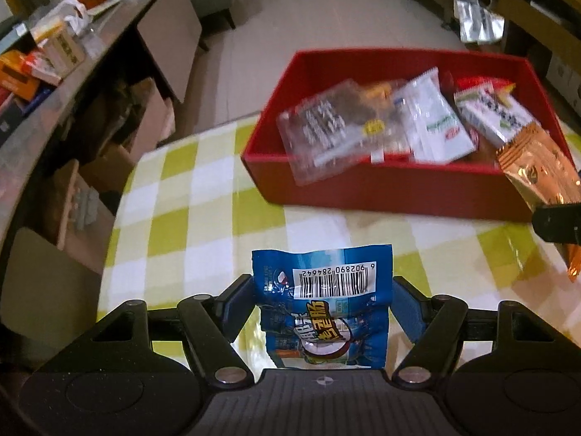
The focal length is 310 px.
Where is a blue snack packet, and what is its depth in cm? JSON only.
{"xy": [310, 327], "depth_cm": 14.1}
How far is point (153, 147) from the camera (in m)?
0.603
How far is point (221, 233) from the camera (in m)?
0.301
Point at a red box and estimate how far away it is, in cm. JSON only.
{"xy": [455, 189], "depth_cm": 22.8}
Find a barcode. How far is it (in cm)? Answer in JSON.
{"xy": [349, 279], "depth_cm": 14.1}
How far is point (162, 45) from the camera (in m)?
0.658
